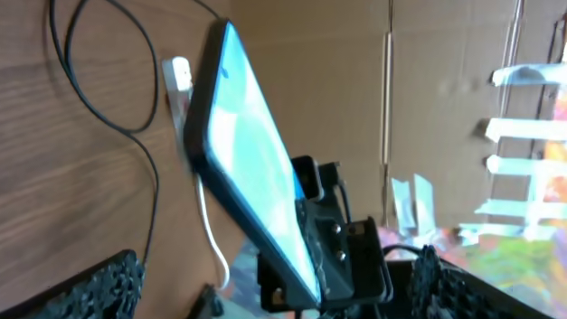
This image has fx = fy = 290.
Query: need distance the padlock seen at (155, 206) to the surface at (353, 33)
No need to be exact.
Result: The camera can't see the padlock from here.
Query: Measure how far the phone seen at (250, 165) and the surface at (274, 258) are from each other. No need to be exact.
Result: 0.05 metres
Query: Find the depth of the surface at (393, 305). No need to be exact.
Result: 0.27 metres
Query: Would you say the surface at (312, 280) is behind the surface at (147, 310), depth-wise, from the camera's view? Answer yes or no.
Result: No
